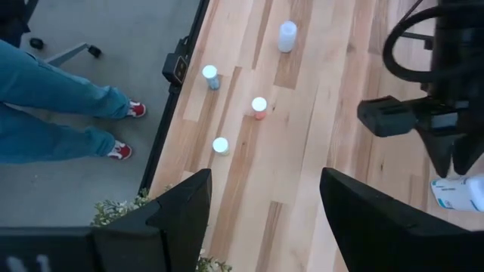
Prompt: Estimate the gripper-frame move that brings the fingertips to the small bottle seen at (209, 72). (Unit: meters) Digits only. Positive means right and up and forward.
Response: -0.077, +0.010, +0.373

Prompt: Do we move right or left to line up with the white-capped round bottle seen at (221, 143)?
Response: left

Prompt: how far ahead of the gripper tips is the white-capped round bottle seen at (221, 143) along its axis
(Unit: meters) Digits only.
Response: 0.298

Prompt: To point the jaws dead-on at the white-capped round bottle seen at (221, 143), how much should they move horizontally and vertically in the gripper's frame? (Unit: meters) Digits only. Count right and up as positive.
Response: -0.052, -0.102

